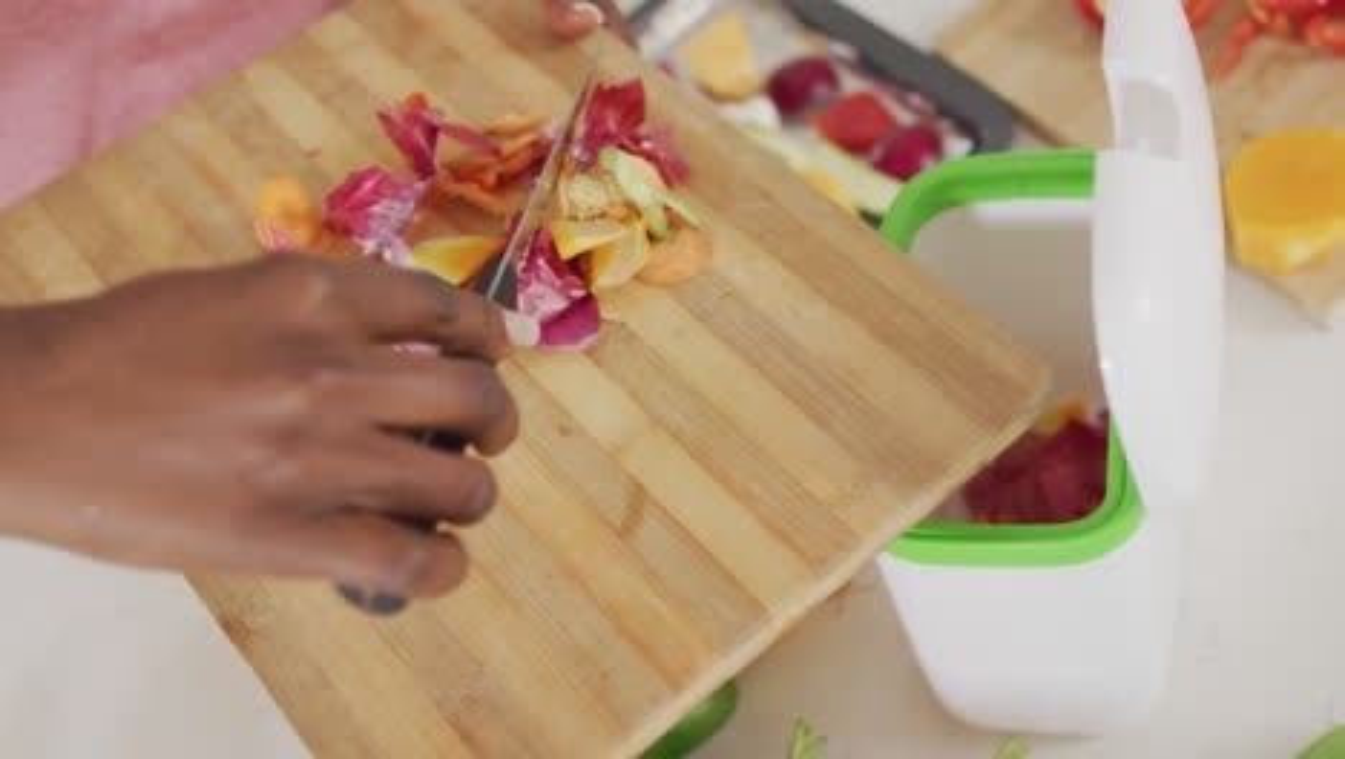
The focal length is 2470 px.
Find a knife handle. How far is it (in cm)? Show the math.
Position in the image: (421, 524)
Edges: (369, 613), (449, 435)
Size in the image = sqrt((449 - 369)**2 + (613 - 435)**2) = 195 px
True size ~ 6.3 cm
Distance from the camera = focal length * true size / size in the image = 2470 * 6.3 / 195 = 79.8 cm
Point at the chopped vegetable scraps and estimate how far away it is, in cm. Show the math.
Position in the image: (495, 182)
Edges: (260, 199), (702, 222)
Size in the image = sqrt((702 - 260)**2 + (222 - 199)**2) = 443 px
True size ~ 18.3 cm
Distance from the camera = focal length * true size / size in the image = 2470 * 18.3 / 443 = 102.0 cm
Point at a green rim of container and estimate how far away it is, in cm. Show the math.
Position in the image: (1119, 475)
Edges: (987, 156), (1036, 564)
Size in the image = sqrt((1036 - 987)**2 + (564 - 156)**2) = 411 px
True size ~ 16.9 cm
Distance from the camera = focal length * true size / size in the image = 2470 * 16.9 / 411 = 101.6 cm
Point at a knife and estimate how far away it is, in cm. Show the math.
Position in the image: (507, 297)
Edges: (375, 613), (593, 67)
Size in the image = sqrt((593 - 375)**2 + (613 - 67)**2) = 588 px
True size ~ 22.7 cm
Distance from the camera = focal length * true size / size in the image = 2470 * 22.7 / 588 = 95.4 cm
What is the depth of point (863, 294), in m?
0.986
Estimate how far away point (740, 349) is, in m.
0.981
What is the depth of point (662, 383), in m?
0.977
